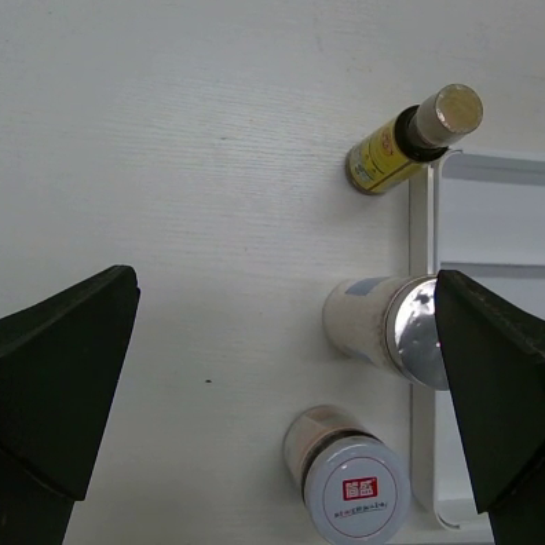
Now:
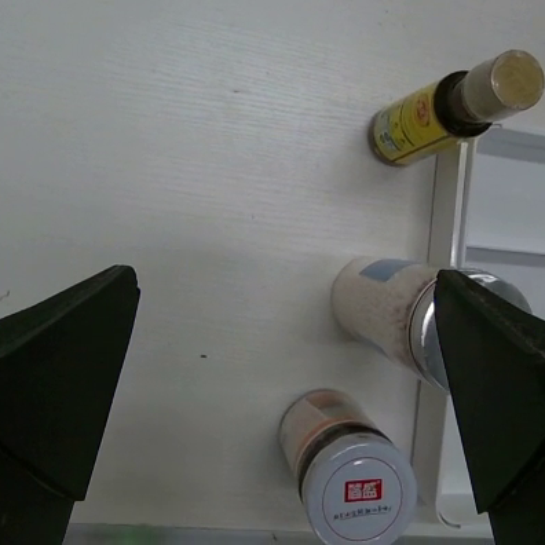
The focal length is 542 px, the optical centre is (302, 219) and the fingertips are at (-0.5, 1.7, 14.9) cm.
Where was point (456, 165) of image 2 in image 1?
[424, 189]
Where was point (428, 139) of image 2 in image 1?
[394, 167]
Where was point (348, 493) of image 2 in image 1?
[346, 492]
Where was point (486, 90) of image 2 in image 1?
[434, 119]
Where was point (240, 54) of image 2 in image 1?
[225, 105]
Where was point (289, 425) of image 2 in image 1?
[291, 440]
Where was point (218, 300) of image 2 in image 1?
[218, 329]
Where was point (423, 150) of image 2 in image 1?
[392, 177]
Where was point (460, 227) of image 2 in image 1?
[433, 244]
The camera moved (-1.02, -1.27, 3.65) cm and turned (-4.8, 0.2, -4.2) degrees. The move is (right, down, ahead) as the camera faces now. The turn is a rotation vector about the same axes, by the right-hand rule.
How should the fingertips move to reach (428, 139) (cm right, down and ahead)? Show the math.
In image 1: (394, 167)
Lens distortion: small
Corrected for the turn = (394, 167) rotated by (4.8, -0.2, 4.2) degrees = (398, 128)
Shift in x = 398 - 428 = -30 px
Pixels from centre = 398 - 302 = 96 px
Depth = (focal length · move right - pixels from centre · move ahead) / shift = (542 · (-1.02) - 96 · 3.65) / (-30) = (-552.84 - 350.4) / (-30) = -903.24 / (-30) = 30.1 cm
Right of the camera = (x - centre x) · depth / focal length = (428 - 302) · 30.1 / 542 = 7.0 cm
Down from the camera = (y - centre y) · depth / focal length = (139 - 219) · 30.1 / 542 = -4.4 cm
Offset = (right, down, depth) - fingertips = (7.0, -4.4, 30.1) - (-0.5, 1.7, 14.9) = (7.5, -6.1, 15.2) cm
If I closed now, would that point be between the fingertips? no
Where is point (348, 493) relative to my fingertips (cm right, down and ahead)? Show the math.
In image 1: (346, 492)
Lens distortion: small
Corrected for the turn = (346, 492) rotated by (4.8, -0.2, 4.2) degrees = (325, 440)
Shift in y = 440 - 493 = -53 px
Pixels from centre = 440 - 219 = 221 px
Depth = (focal length · move down - pixels from centre · move ahead) / shift = (542 · (-1.27) - 221 · 3.65) / (-53) = (-688.34 - 806.65) / (-53) = -1494.99 / (-53) = 28.2 cm
Right of the camera = (x - centre x) · depth / focal length = (348 - 302) · 28.2 / 542 = 2.4 cm
Down from the camera = (y - centre y) · depth / focal length = (493 - 219) · 28.2 / 542 = 14.3 cm
Offset = (right, down, depth) - fingertips = (2.4, 14.3, 28.2) - (-0.5, 1.7, 14.9) = (2.9, 12.6, 13.3) cm
If I closed now, would that point be between the fingertips? no
